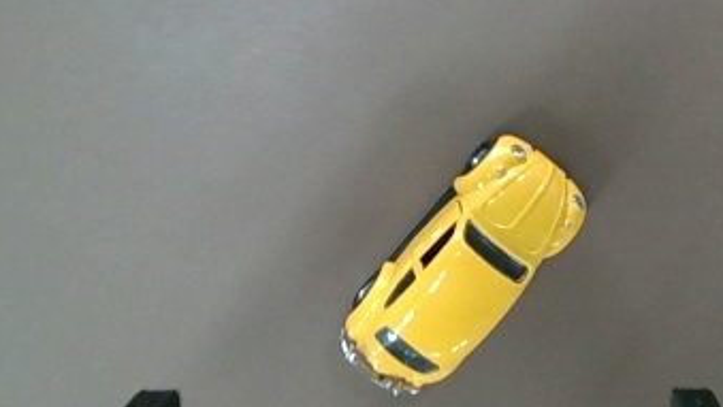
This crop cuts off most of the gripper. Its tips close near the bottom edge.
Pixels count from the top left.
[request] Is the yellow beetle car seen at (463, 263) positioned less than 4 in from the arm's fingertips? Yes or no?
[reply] No.
